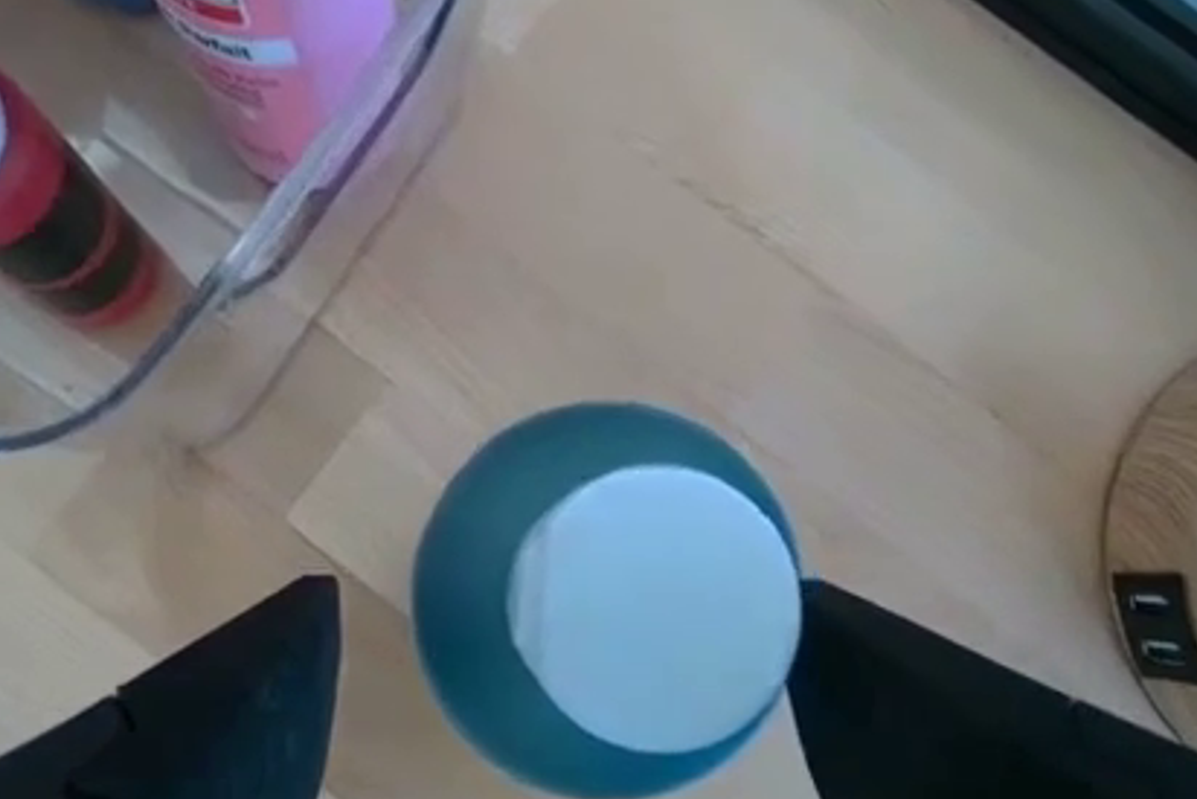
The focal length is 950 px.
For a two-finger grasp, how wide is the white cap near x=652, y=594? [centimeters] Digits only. 2.8
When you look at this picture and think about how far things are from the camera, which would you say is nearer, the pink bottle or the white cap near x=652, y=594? white cap
